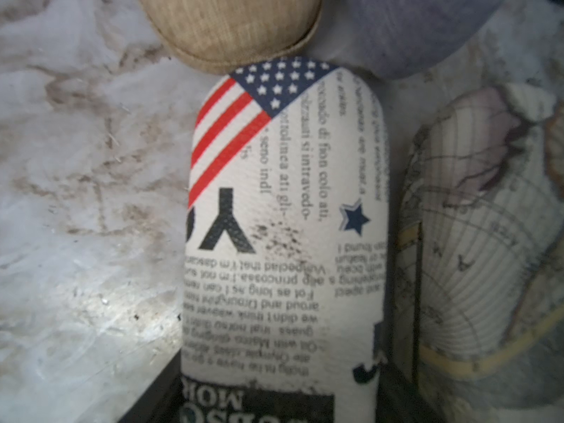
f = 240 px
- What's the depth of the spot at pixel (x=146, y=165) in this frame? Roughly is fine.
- 9 cm
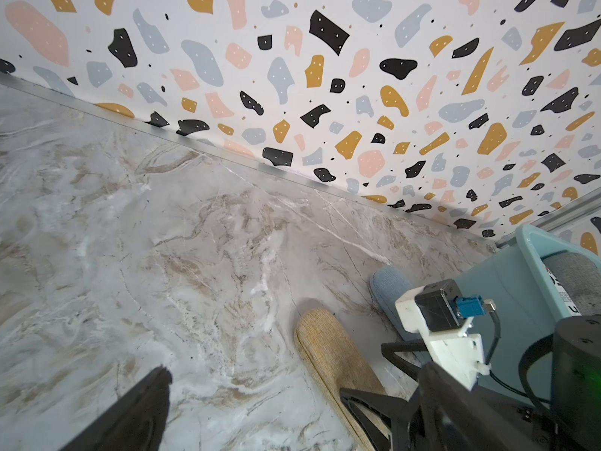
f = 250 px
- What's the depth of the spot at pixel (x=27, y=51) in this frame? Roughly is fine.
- 32 cm
